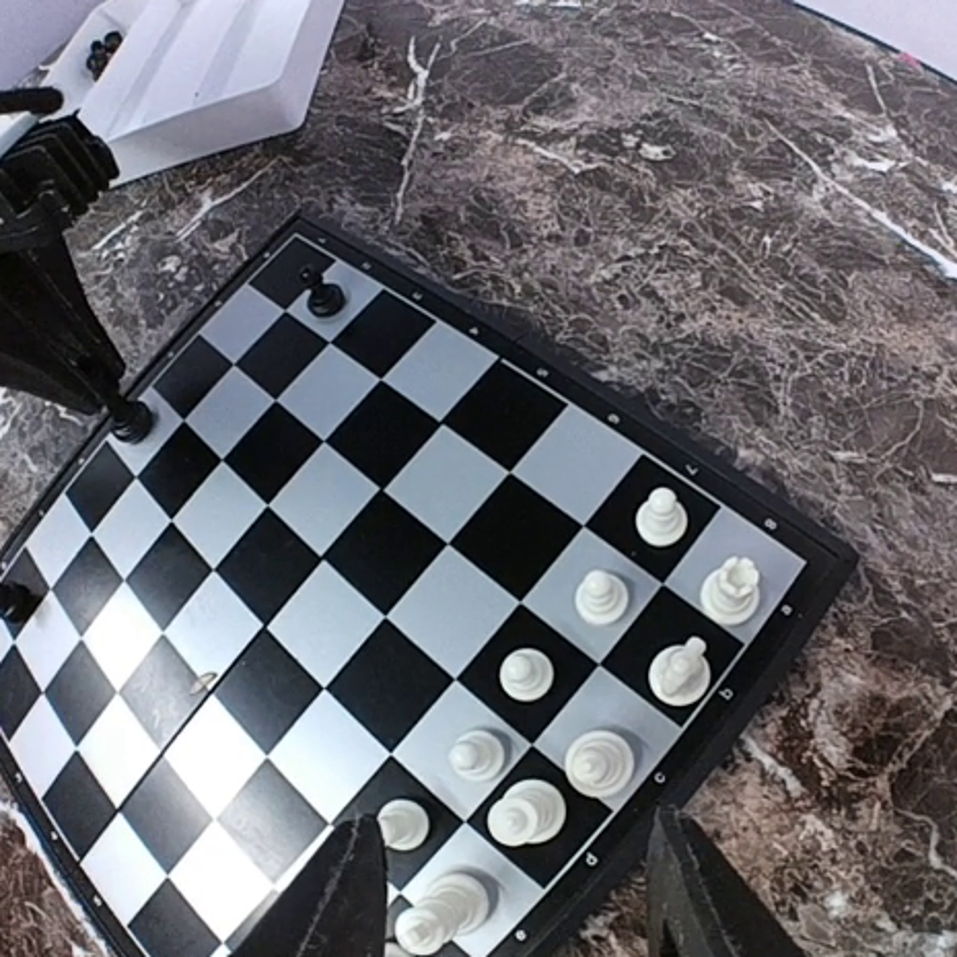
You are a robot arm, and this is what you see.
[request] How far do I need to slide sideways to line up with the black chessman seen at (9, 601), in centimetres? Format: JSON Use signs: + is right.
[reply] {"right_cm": -21.8}
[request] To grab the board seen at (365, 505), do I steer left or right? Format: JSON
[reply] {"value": "left"}
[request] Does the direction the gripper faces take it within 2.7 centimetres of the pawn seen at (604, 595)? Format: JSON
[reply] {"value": false}
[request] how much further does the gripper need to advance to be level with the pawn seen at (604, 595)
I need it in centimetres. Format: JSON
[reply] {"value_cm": 11.2}
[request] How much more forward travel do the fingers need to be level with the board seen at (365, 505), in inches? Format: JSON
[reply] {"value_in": 6.1}
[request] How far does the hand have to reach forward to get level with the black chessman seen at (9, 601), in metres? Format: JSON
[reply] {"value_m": 0.142}
